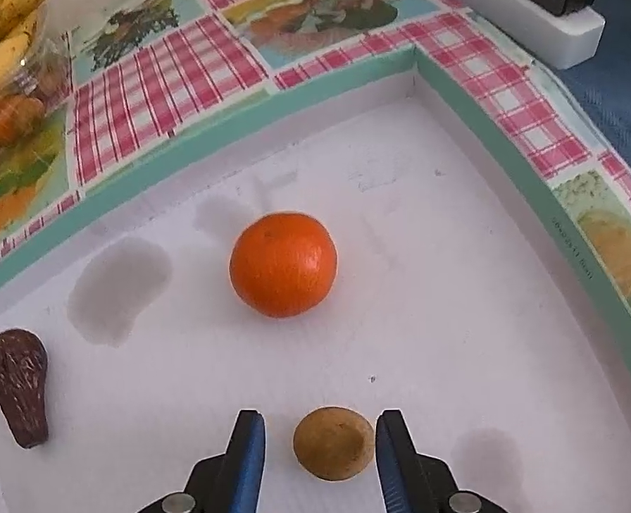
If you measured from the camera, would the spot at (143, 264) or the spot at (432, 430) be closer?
Comparing the spot at (143, 264) and the spot at (432, 430), the smaller distance from the camera belongs to the spot at (432, 430).

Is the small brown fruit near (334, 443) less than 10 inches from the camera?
yes

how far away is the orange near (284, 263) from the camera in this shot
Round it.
In this image, the depth of the orange near (284, 263) is roughly 6 inches.

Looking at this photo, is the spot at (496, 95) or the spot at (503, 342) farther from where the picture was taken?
Between the spot at (496, 95) and the spot at (503, 342), the object deeper in the scene is the spot at (496, 95).

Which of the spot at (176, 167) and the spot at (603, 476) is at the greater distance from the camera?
For the spot at (176, 167) versus the spot at (603, 476), the deeper object is the spot at (176, 167).

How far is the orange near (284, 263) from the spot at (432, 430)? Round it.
Straight-line distance, the orange near (284, 263) to the spot at (432, 430): 3 inches.

